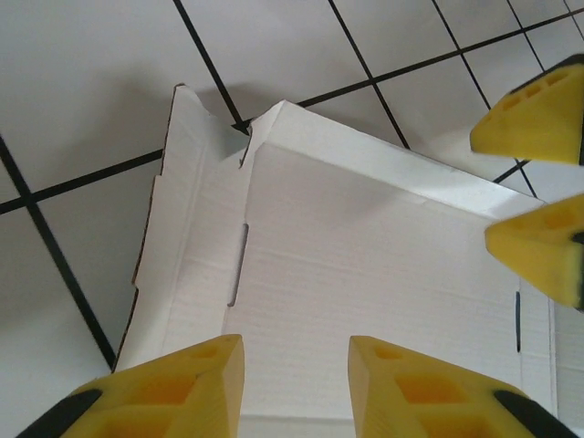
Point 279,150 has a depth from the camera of 19.4 centimeters.
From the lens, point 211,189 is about 17.4 centimeters away.
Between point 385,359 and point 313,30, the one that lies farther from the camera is point 313,30.
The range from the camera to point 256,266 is 17.5 centimeters.
